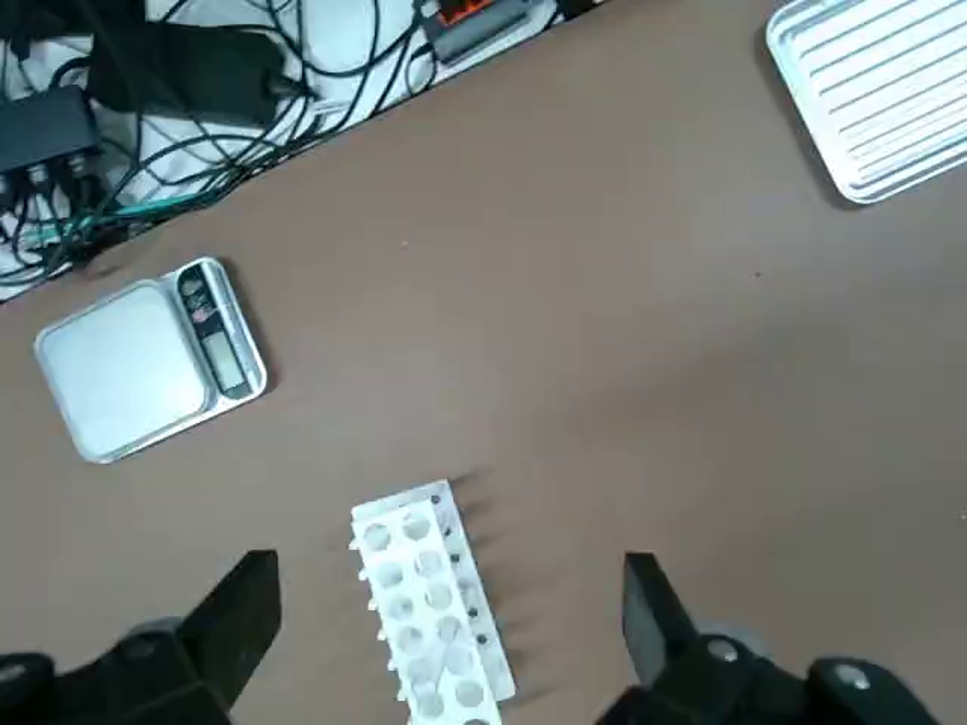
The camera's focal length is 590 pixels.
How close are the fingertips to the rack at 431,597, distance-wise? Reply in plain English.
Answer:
The rack at 431,597 is located 0.352 metres from the end effector's fingertips.
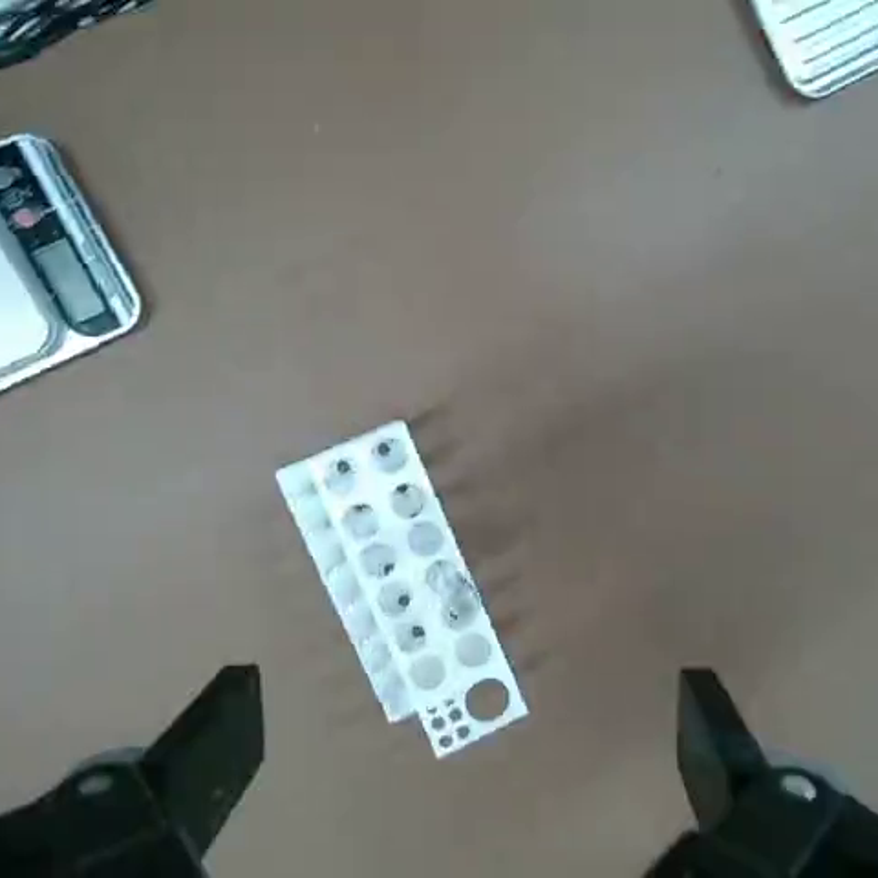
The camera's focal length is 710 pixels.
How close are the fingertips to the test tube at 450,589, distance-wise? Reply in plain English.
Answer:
The test tube at 450,589 is located 0.326 metres from the end effector's fingertips.
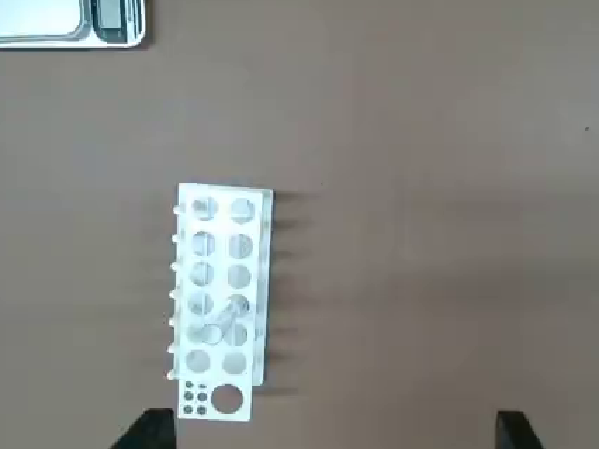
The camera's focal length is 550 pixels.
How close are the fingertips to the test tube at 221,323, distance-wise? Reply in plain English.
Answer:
The test tube at 221,323 is located 0.378 metres from the end effector's fingertips.
